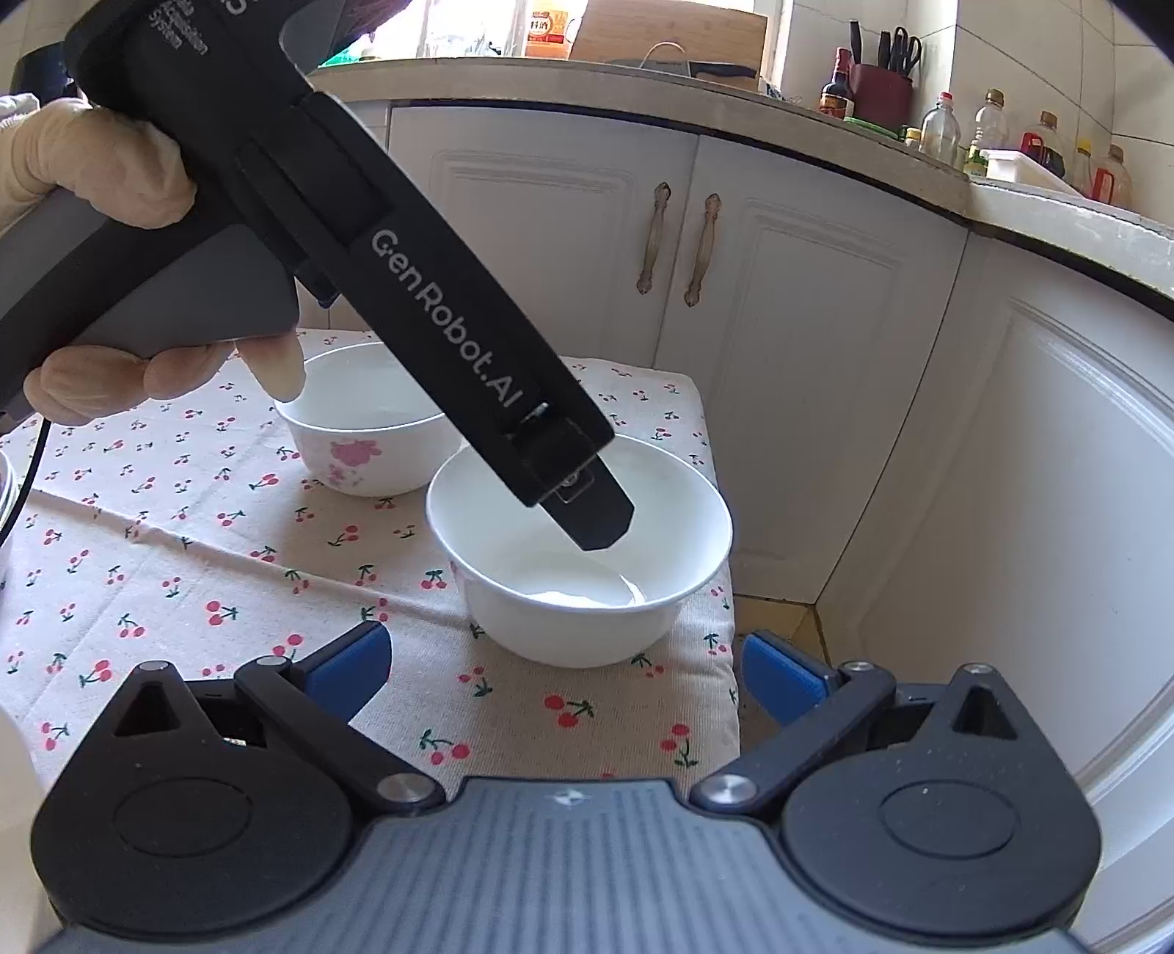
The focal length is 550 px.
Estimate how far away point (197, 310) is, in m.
0.099
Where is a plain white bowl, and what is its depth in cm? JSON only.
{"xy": [580, 580], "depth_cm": 23.6}
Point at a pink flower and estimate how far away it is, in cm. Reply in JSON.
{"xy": [354, 454], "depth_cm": 23.0}
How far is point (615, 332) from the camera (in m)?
0.667
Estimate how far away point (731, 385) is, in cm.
68.1
